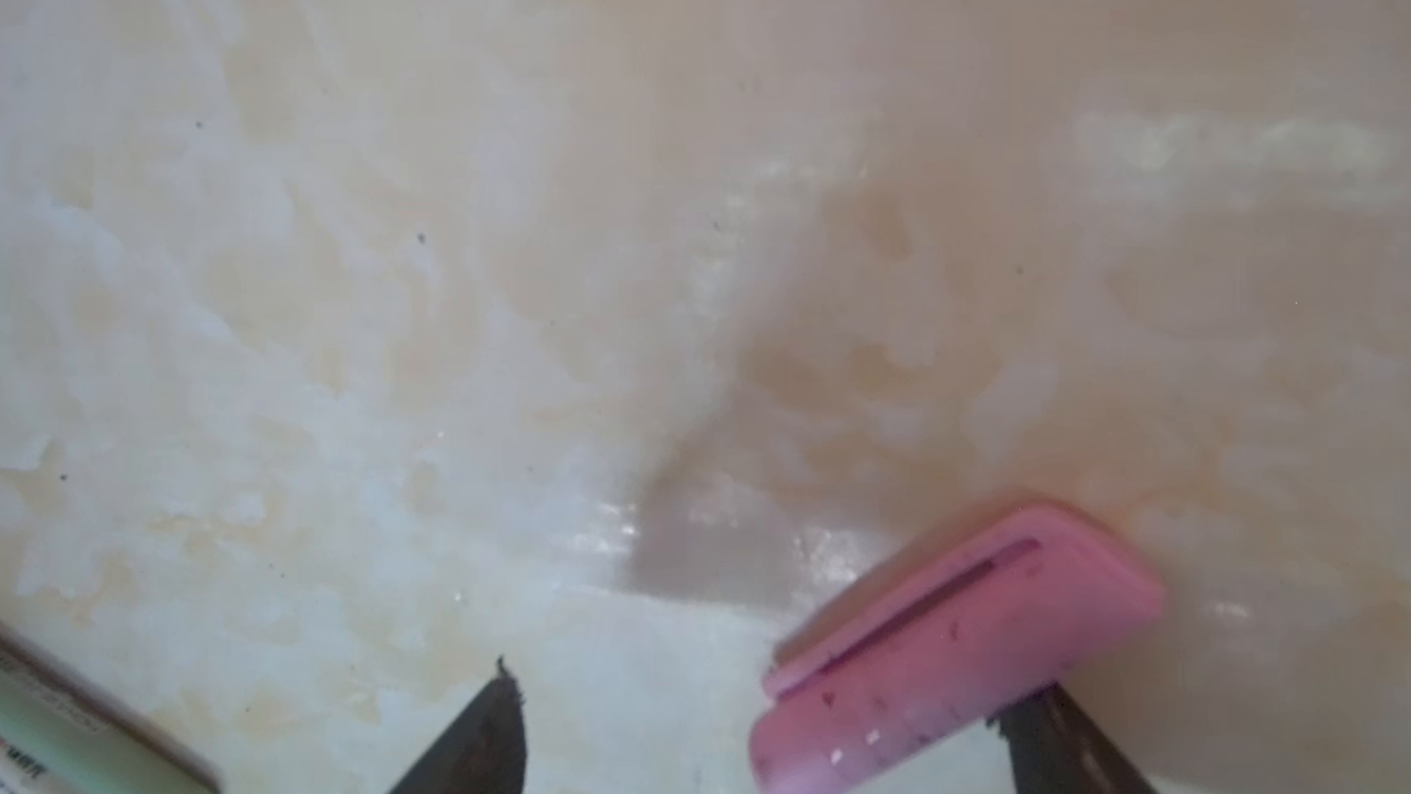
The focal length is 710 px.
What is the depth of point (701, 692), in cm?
11.1
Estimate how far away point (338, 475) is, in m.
0.122
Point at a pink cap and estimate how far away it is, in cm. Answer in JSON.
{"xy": [956, 656], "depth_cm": 9.0}
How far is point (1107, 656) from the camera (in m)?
0.092
